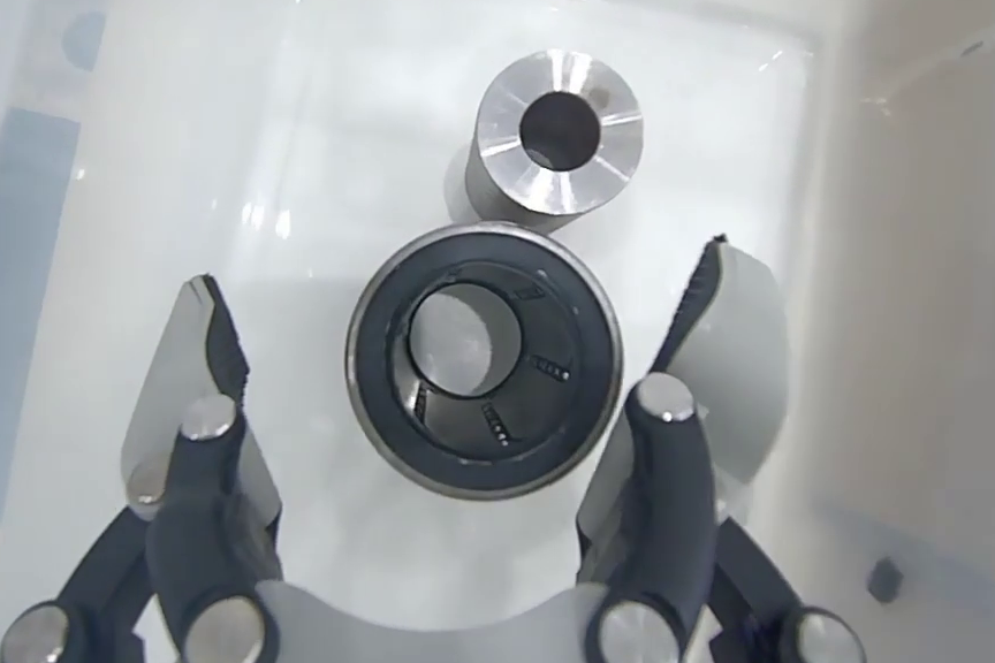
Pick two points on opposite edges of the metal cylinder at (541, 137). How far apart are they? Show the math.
Real span ≈ 3.7 cm
Endpoints: (476, 124), (640, 158)
Span in pixels = √((640 − 476)² + (158 − 124)²) = 167 px
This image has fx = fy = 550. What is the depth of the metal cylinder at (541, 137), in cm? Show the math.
Depth = focal length × real span ÷ span in pixels = 550 × 3.7 ÷ 167 = 12.2 cm
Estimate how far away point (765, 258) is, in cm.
17.2
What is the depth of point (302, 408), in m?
0.17
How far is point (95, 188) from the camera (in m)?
0.11
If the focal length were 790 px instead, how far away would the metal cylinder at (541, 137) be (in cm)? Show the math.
Depth = focal length × real span ÷ span in pixels = 790 × 3.7 ÷ 167 = 17.5 cm
